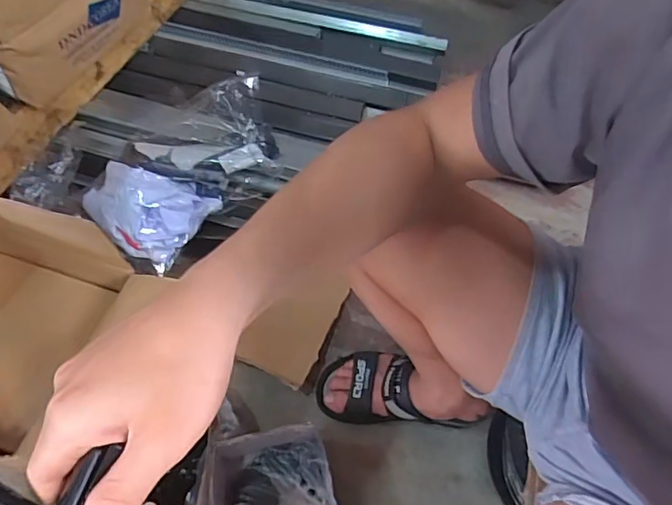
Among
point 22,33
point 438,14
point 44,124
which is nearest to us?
point 22,33

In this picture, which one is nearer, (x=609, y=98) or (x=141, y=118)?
(x=609, y=98)

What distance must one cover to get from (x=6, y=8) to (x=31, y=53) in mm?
74

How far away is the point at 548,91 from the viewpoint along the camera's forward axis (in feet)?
1.012

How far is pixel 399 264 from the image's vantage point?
48.2 centimetres

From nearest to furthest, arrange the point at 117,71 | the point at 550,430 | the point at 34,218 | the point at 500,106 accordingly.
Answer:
1. the point at 500,106
2. the point at 550,430
3. the point at 34,218
4. the point at 117,71

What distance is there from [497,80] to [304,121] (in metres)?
0.730

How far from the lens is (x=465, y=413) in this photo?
72.9cm

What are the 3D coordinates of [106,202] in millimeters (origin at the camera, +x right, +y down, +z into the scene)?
(-367, -80, 831)

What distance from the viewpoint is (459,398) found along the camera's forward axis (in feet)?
2.284

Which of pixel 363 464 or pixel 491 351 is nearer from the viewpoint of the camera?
pixel 491 351

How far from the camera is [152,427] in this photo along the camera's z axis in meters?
0.252

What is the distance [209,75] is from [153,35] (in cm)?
13.8

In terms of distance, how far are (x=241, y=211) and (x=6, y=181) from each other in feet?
1.277

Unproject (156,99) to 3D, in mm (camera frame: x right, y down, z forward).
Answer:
(-352, -299, 1019)

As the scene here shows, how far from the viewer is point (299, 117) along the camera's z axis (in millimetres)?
1035

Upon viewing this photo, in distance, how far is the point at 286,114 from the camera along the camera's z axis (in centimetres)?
103.1

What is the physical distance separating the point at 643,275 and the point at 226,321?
24.4 cm

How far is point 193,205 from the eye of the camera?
2.801 ft

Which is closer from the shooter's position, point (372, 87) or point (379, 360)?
point (379, 360)

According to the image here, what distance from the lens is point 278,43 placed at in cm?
111.1

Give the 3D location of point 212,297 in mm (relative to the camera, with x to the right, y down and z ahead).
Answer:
(-64, 24, 270)

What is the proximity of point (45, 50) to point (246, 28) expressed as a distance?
0.446 meters
